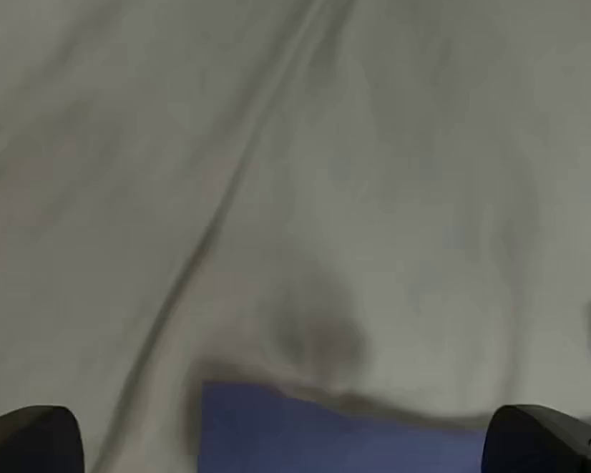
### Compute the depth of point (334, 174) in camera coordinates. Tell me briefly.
Looks like 0.180 m.

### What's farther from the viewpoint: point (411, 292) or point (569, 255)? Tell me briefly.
Point (569, 255) is more distant.

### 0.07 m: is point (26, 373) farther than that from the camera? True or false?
True.

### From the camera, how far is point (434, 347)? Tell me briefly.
Close to 0.157 m.

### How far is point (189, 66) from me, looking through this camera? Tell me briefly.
Approximately 0.190 m.

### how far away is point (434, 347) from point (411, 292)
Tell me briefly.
0.025 m or so.

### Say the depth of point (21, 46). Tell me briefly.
0.176 m or so.

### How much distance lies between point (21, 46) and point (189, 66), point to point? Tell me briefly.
roughly 0.101 m

